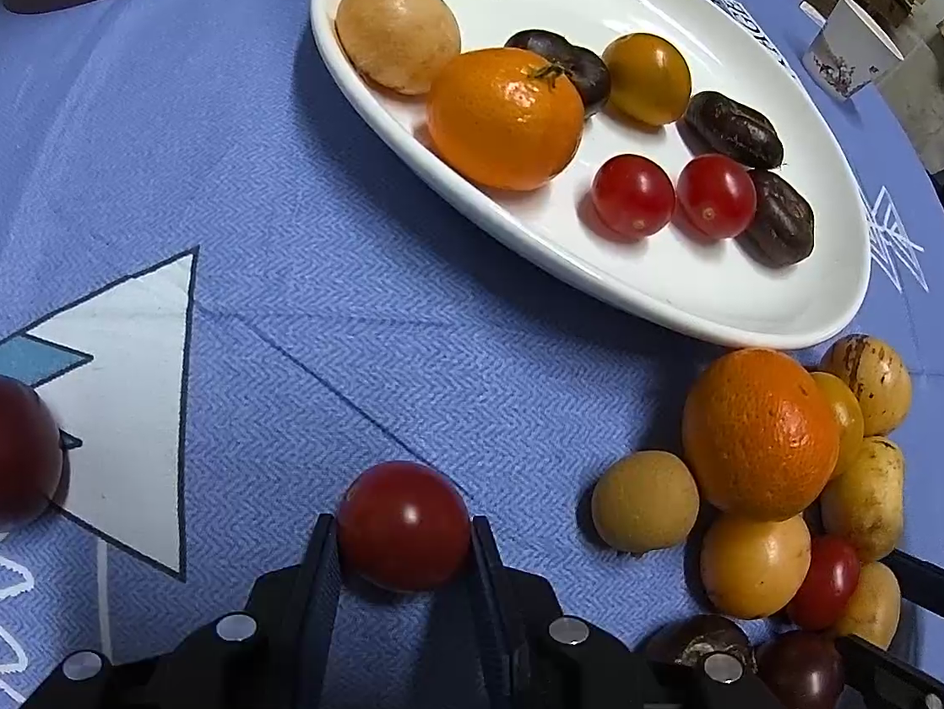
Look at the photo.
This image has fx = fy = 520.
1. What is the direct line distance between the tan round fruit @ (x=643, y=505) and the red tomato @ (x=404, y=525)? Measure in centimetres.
6.1 centimetres
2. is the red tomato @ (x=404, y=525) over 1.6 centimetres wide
yep
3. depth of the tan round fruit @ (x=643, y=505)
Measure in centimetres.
11.8 centimetres
